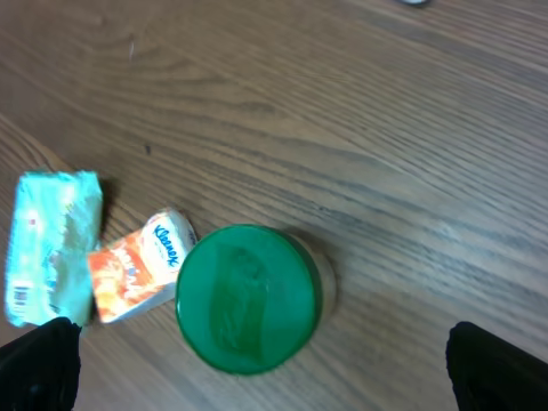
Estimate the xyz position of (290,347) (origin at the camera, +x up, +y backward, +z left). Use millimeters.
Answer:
(-59, -154, -7)

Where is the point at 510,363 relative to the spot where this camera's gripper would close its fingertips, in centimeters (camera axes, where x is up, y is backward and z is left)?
(0.3, 2.3, -4.7)

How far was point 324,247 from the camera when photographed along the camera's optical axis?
239mm

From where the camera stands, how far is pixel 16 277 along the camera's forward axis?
270 mm

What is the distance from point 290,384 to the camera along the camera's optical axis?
0.232 m

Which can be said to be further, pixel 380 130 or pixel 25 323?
pixel 25 323

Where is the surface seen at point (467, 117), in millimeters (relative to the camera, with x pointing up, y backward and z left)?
(54, -227, -119)

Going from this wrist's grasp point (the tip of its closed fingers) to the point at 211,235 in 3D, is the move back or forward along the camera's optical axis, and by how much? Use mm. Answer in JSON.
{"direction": "forward", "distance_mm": 75}

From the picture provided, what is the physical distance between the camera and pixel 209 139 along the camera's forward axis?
0.895ft

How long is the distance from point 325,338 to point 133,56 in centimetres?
26.4

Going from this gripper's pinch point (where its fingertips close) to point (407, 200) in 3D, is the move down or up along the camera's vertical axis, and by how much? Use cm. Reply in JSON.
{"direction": "up", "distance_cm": 3.8}

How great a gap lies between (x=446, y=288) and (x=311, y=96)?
0.493ft

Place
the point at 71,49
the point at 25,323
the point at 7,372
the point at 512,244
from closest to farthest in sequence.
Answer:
the point at 7,372 < the point at 512,244 < the point at 25,323 < the point at 71,49

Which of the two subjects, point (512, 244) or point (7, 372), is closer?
point (7, 372)

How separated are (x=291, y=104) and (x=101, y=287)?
0.590 feet

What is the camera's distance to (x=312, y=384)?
22.9 cm

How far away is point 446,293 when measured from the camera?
21.6 centimetres

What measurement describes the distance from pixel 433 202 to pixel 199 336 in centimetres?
15.5

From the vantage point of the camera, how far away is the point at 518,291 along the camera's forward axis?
0.206 meters

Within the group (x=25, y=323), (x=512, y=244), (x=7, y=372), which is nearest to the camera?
(x=7, y=372)

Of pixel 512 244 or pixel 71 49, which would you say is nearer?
pixel 512 244

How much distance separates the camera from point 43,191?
268mm

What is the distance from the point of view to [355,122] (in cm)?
24.5

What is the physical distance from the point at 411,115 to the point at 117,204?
22.3 centimetres

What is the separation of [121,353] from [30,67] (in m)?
0.267

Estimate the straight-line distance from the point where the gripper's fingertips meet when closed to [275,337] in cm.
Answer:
6.5

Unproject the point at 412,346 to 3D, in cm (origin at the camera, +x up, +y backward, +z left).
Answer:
(-8.3, -21.7, -8.1)
